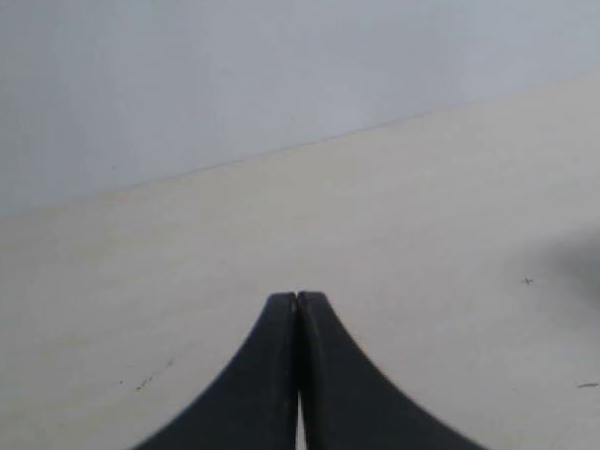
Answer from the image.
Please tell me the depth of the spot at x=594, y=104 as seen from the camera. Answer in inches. About 28.3 in
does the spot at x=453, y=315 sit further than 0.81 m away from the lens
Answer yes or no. No
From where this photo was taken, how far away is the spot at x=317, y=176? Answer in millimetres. About 625 mm
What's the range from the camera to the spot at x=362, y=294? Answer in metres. About 0.422 m
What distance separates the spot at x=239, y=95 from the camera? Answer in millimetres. About 651 mm
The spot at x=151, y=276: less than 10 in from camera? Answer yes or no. No
